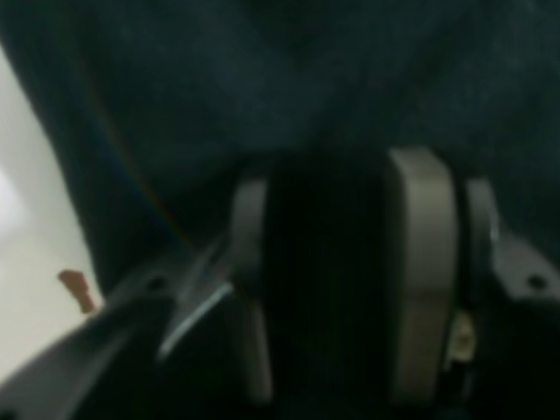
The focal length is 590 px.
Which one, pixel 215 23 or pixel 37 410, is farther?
pixel 215 23

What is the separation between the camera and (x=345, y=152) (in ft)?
0.37

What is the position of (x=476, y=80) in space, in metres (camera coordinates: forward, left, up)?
(0.120, -0.041, 0.027)

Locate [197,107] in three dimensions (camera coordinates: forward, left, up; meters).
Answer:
(0.108, 0.014, 0.018)

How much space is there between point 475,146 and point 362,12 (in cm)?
3.5

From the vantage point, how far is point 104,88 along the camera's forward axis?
0.353 ft

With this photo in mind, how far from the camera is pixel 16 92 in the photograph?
11.5 cm

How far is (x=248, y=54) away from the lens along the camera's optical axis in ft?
0.37

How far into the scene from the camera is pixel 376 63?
11.6 cm

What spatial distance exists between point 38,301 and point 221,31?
6.3cm

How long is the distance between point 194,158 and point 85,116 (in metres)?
0.02

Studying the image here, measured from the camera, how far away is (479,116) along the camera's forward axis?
0.394ft

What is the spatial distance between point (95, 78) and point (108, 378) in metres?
0.06

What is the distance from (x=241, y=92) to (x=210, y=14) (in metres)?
0.01

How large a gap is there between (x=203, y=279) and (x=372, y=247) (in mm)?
34

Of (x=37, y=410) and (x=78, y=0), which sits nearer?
(x=37, y=410)

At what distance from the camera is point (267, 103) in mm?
112

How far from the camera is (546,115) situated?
123 mm

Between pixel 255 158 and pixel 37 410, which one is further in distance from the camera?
pixel 255 158

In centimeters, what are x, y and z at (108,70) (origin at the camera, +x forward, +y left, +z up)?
(10.8, 2.9, 2.4)

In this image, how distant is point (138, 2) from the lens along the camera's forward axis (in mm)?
108
